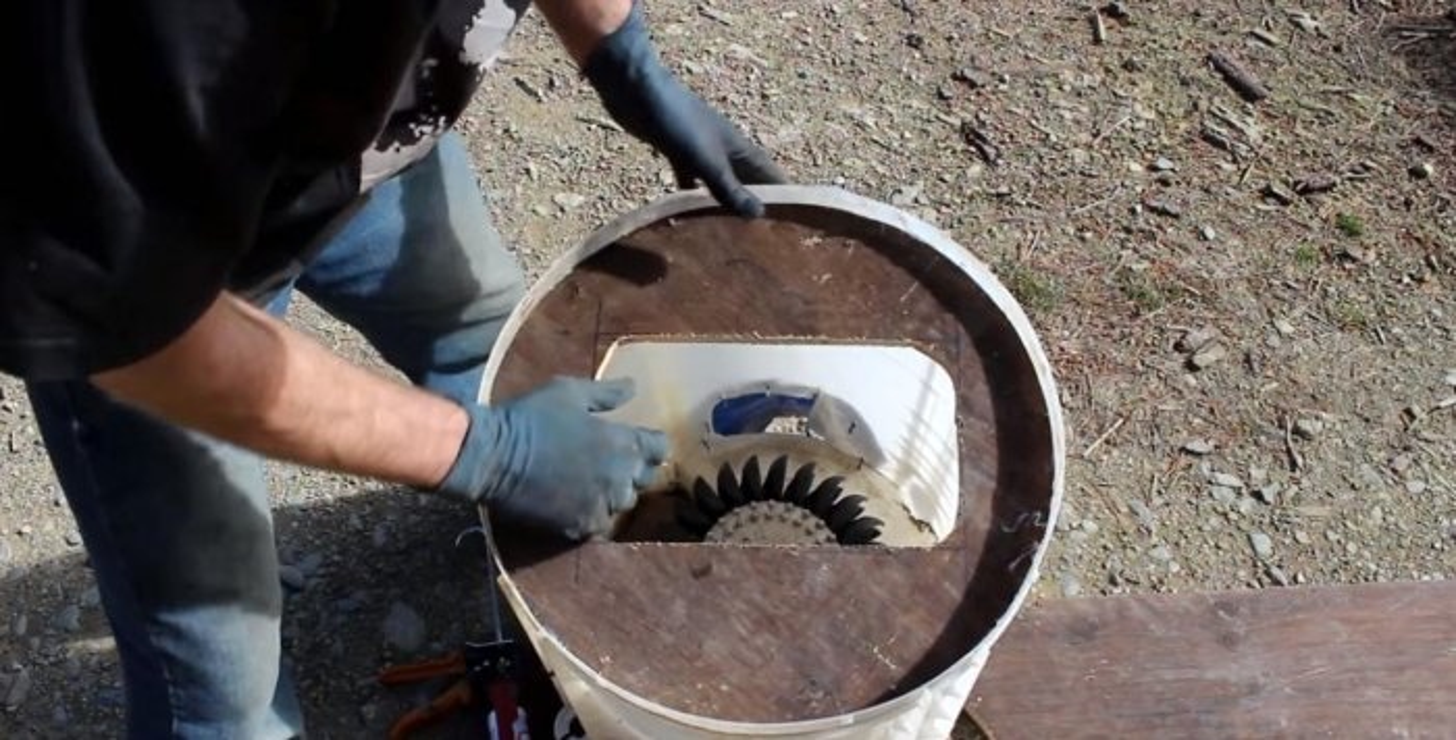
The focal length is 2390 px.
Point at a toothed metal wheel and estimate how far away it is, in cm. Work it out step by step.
Location: (776, 508)
Edge pixels: (679, 501), (882, 522)
Apparent size = sqrt((882 - 679)**2 + (522 - 501)**2) = 204 px
Real size ~ 21.2 cm
Depth = focal length * real size / apparent size = 2390 * 21.2 / 204 = 248.4 cm
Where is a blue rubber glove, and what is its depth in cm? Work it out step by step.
Location: (556, 458)
Edge pixels: (450, 470), (666, 447)
Apparent size = sqrt((666 - 450)**2 + (470 - 447)**2) = 217 px
Real size ~ 19.7 cm
Depth = focal length * real size / apparent size = 2390 * 19.7 / 217 = 217.0 cm
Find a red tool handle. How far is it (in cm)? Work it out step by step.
Location: (423, 670)
Edge pixels: (379, 678), (464, 662)
Apparent size = sqrt((464 - 379)**2 + (678 - 662)**2) = 86 px
Real size ~ 10.4 cm
Depth = focal length * real size / apparent size = 2390 * 10.4 / 86 = 289.0 cm
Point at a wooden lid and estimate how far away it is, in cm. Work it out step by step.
Location: (808, 591)
Edge pixels: (783, 720), (803, 192)
Apparent size = sqrt((803 - 783)**2 + (720 - 192)**2) = 528 px
Real size ~ 49.1 cm
Depth = focal length * real size / apparent size = 2390 * 49.1 / 528 = 222.3 cm
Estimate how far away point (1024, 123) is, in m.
3.557
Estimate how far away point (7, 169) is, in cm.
168.3
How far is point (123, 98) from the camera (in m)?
1.677
